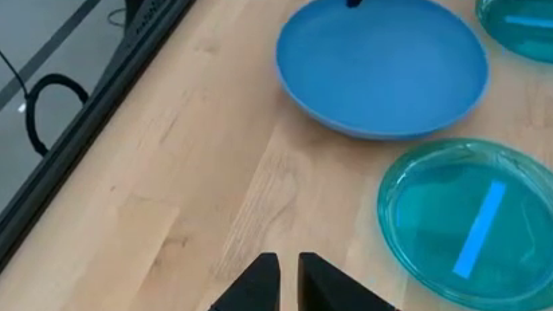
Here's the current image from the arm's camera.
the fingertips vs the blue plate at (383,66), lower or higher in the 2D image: Lower.
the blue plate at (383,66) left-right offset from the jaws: Right: 0.127 m.
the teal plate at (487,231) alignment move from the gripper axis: Right: 0.177 m, then down: 0.080 m.
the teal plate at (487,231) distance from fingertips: 0.291 m.
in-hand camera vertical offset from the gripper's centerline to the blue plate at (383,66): Up: 0.037 m.
